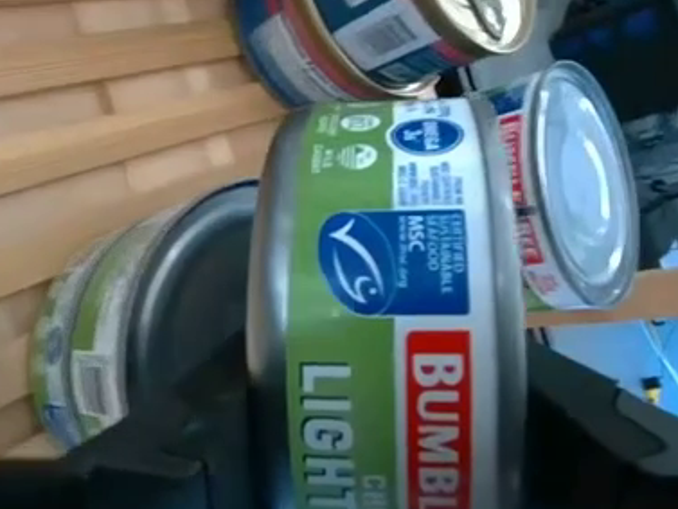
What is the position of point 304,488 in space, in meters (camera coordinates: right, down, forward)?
(-0.005, 0.032, 0.079)

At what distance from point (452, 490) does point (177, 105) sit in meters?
0.173

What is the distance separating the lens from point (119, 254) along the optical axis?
0.141 meters

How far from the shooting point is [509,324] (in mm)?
75

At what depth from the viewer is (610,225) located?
20.6 centimetres

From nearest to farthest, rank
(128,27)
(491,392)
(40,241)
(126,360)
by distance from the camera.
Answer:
(491,392), (126,360), (40,241), (128,27)

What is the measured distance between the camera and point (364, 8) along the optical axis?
0.624 feet

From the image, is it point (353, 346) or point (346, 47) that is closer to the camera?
point (353, 346)

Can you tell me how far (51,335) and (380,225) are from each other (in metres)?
0.110

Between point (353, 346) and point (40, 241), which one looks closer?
point (353, 346)

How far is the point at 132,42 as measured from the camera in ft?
0.652

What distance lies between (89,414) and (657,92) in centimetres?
252.4

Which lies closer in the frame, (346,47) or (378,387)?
(378,387)

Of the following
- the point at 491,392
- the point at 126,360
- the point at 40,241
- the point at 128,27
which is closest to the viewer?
the point at 491,392

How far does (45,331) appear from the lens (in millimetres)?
152

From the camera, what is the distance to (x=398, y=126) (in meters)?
0.087

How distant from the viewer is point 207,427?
0.064m

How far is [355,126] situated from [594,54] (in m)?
2.560

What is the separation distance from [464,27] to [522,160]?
0.048 m

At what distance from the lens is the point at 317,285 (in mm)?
76

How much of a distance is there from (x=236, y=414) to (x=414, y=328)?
0.080ft

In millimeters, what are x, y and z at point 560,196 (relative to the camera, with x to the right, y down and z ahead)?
(69, -18, 188)

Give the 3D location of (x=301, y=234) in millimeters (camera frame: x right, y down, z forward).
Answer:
(-5, -3, 79)
